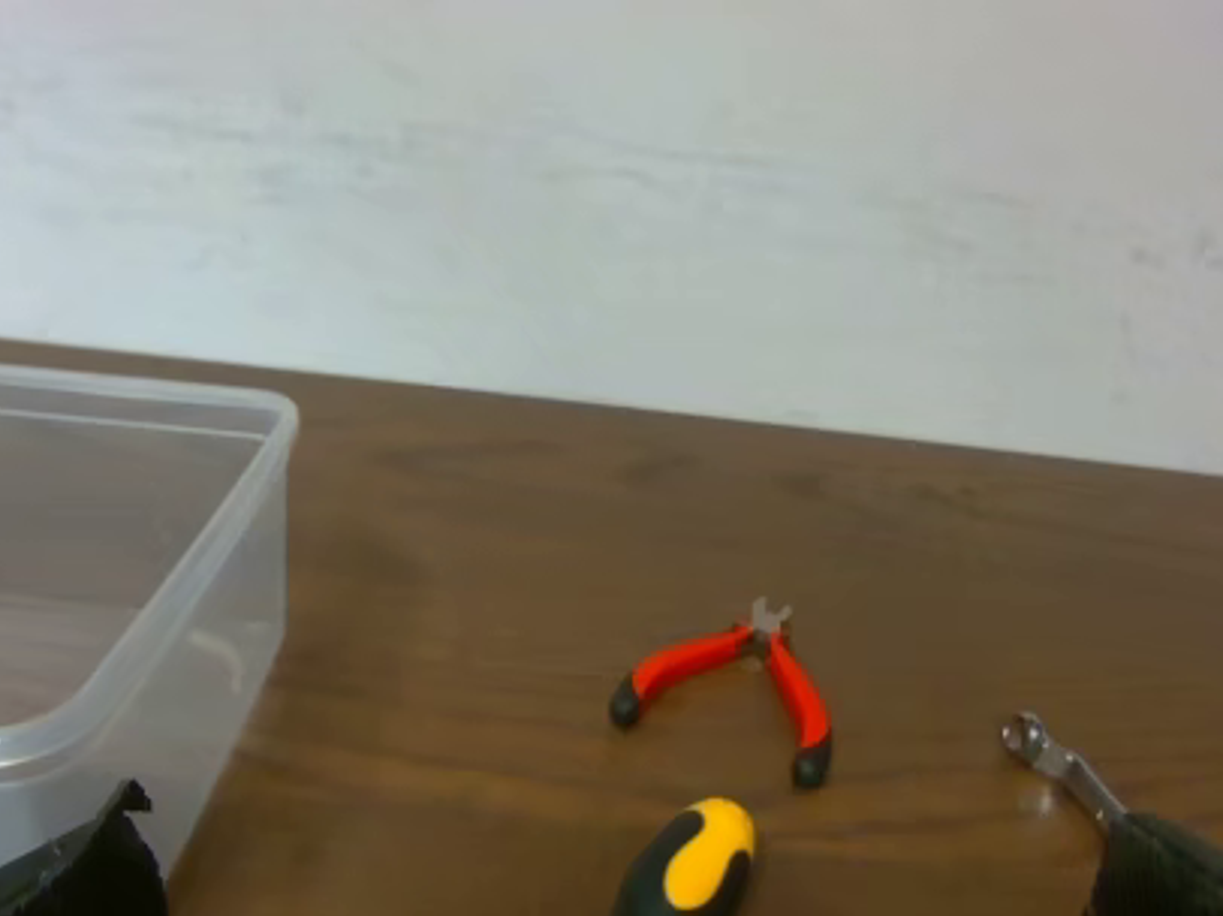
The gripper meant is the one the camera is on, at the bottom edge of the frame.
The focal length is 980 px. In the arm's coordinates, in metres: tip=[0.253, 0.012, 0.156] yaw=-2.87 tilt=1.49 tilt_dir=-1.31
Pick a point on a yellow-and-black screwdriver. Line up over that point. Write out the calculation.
Yellow-and-black screwdriver: at (682, 887)
Spot straight below the gripper: below the image
Gap right in the image ≈ 0.029 m
Gap up in the image ≈ 0.125 m
Image right, in the arm's axes = (cos(yaw), sin(yaw)) = (cos(-2.87), sin(-2.87)) = (-0.963, -0.268)
Image up, in the arm's axes = (-sin(yaw), cos(yaw)) = (0.268, -0.963)
Move = gap right × image right + gap up × image up = 0.029 × (-0.963, -0.268) + 0.125 × (0.268, -0.963) = (0.006, -0.128) m
New position = tip + move = (0.253, 0.012) + (0.006, -0.128) = (0.259, -0.116) m
Length of the move = √(0.006² + (-0.128)²) = 0.128 m
Lined up already (within 0.02 m)? 0.128 ≥ 0.02, so no
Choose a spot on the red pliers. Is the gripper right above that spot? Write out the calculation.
Red pliers: at (757, 637)
Spot straight below the gripper: below the image
Gap right in the image ≈ 0.070 m
Gap up in the image ≈ 0.276 m
Image right, in the arm's axes = (cos(yaw), sin(yaw)) = (cos(-2.87), sin(-2.87)) = (-0.963, -0.268)
Image up, in the arm's axes = (-sin(yaw), cos(yaw)) = (0.268, -0.963)
Move = gap right × image right + gap up × image up = 0.070 × (-0.963, -0.268) + 0.276 × (0.268, -0.963) = (0.007, -0.285) m
New position = tip + move = (0.253, 0.012) + (0.007, -0.285) = (0.260, -0.273) m
Length of the move = √(0.007² + (-0.285)²) = 0.285 m
Lined up (within 0.02 m)? 0.285 ≥ 0.02, so no
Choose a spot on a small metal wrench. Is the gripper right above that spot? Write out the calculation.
Small metal wrench: at (1031, 742)
Spot straight below the gripper: below the image
Gap right in the image ≈ 0.170 m
Gap up in the image ≈ 0.224 m
Image right, in the arm's axes = (cos(yaw), sin(yaw)) = (cos(-2.87), sin(-2.87)) = (-0.963, -0.268)
Image up, in the arm's axes = (-sin(yaw), cos(yaw)) = (0.268, -0.963)
Move = gap right × image right + gap up × image up = 0.170 × (-0.963, -0.268) + 0.224 × (0.268, -0.963) = (-0.104, -0.261) m
New position = tip + move = (0.253, 0.012) + (-0.104, -0.261) = (0.149, -0.249) m
Length of the move = √((-0.104)² + (-0.261)²) = 0.281 m
Lined up (within 0.02 m)? 0.281 ≥ 0.02, so no
